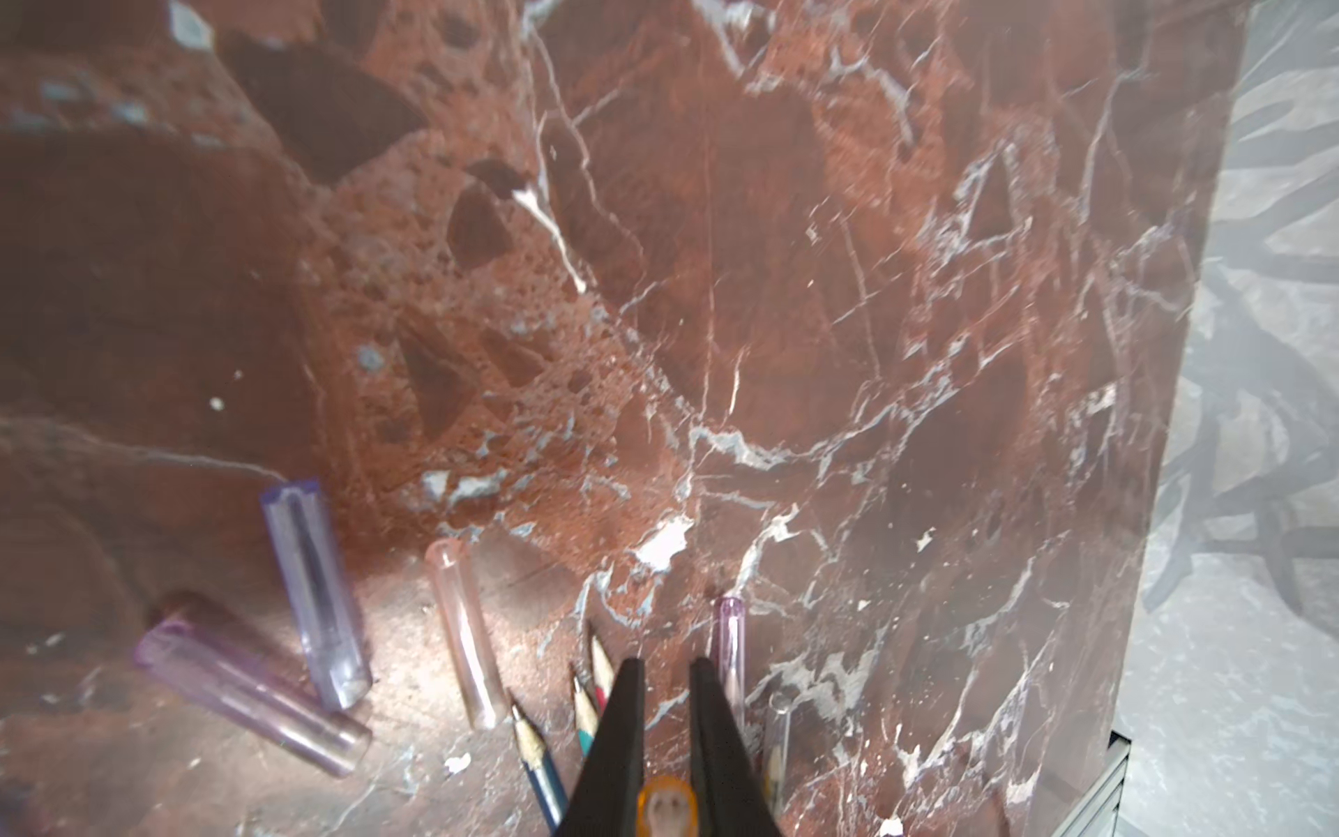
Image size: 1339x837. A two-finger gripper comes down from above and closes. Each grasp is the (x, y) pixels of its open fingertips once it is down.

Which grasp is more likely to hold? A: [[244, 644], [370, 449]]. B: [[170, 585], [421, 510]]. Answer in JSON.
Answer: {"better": "B", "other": "slips"}

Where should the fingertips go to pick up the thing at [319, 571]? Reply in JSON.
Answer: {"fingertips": [[148, 586], [441, 528]]}

